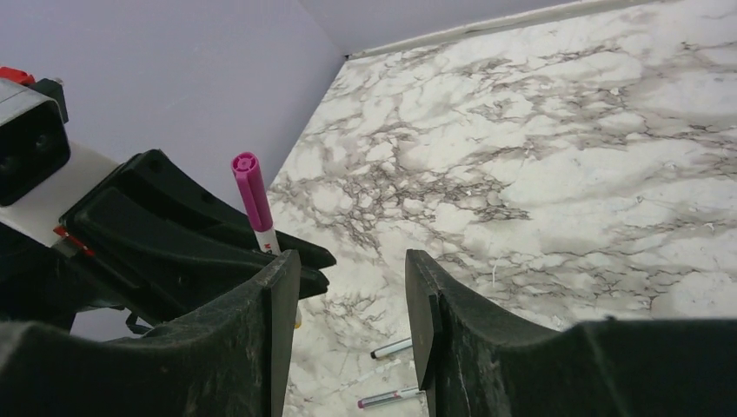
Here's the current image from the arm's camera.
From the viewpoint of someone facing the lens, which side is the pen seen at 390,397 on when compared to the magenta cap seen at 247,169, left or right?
left

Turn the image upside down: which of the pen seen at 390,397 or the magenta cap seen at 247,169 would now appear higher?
the pen

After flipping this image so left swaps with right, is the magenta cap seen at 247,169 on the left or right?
right

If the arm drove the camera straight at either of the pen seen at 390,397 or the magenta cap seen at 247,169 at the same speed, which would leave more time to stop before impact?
the pen

